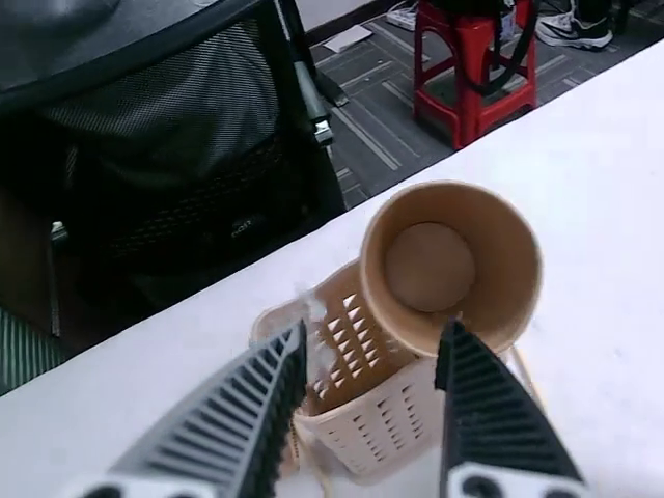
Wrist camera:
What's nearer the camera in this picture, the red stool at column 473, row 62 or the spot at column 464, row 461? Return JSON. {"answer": "spot at column 464, row 461"}
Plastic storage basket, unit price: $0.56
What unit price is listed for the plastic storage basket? The listed unit price is $0.56.
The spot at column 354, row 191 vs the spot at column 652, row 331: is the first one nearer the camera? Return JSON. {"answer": false}
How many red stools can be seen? One red stool
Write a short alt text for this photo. A gripper's black ridged fingers reach toward a brown container and a beige basket with holes on a white table.
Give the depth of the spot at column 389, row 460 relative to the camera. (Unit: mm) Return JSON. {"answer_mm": 337}
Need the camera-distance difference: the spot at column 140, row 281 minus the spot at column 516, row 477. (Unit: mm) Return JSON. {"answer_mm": 747}
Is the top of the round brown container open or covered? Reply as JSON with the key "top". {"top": "open"}
